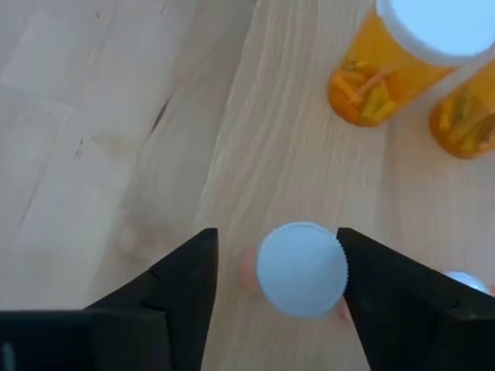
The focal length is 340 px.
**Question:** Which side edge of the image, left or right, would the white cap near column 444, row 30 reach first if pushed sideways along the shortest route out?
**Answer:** Right

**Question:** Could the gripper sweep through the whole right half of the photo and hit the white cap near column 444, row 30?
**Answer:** Yes

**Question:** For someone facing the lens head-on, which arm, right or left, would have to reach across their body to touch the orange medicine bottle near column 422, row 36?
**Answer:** Right

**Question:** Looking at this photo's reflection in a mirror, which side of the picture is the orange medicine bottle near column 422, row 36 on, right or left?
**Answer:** Left

